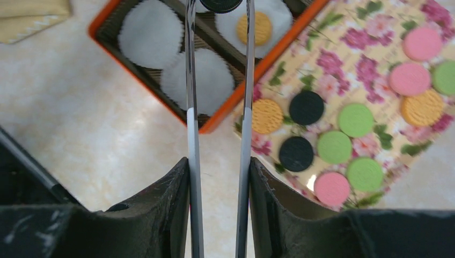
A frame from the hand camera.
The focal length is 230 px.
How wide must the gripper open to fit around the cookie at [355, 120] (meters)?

About 0.045 m across.

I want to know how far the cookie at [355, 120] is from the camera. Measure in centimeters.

I'd say 30.0 cm.

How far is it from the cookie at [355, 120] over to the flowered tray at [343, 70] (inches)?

Close to 2.7 in.

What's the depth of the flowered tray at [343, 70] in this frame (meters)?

It's about 0.310 m away.

